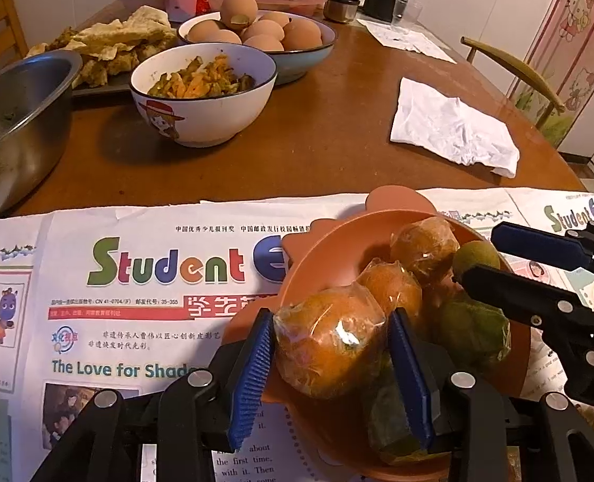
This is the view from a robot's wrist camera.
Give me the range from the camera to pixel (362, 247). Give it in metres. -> Roughly 0.184 m from the viewpoint.
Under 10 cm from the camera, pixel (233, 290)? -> No.
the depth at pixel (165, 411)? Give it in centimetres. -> 6.5 cm, roughly.
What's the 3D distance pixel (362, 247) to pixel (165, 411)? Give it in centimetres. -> I get 14.2 cm.
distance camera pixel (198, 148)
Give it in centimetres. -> 24.4 cm from the camera.
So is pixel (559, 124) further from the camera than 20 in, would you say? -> Yes.
